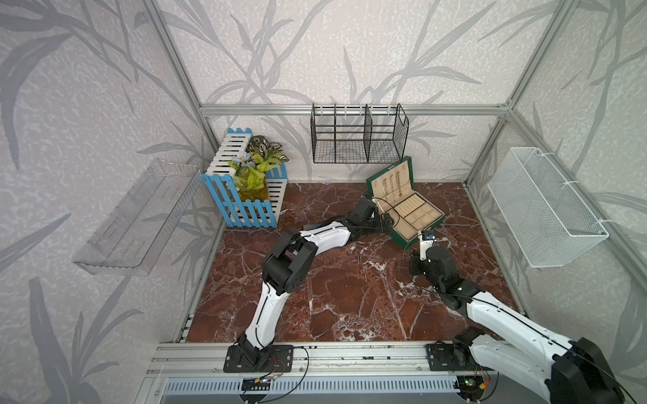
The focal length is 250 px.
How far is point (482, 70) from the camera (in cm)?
87.7
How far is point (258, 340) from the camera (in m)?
0.62
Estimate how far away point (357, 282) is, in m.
0.91
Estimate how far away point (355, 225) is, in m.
0.78
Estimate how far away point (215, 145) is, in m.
1.06
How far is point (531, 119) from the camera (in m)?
0.88
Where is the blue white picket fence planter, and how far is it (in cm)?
(219, 180), 86.7 cm
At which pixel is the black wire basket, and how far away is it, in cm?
(341, 134), 107.8 cm
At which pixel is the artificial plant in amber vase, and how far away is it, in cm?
(251, 169), 89.9 cm
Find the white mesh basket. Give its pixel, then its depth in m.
(554, 228), 0.635 m
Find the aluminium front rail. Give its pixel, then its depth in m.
(186, 359), 0.763 m
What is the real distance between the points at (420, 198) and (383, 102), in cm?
43.2
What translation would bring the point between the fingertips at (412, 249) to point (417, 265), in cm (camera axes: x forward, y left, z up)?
-9.9, 1.5, -2.9
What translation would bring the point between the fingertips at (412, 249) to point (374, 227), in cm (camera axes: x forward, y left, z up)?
2.2, 12.9, 7.7
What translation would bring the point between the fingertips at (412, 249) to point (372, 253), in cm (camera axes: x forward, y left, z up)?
12.4, 12.4, -3.8
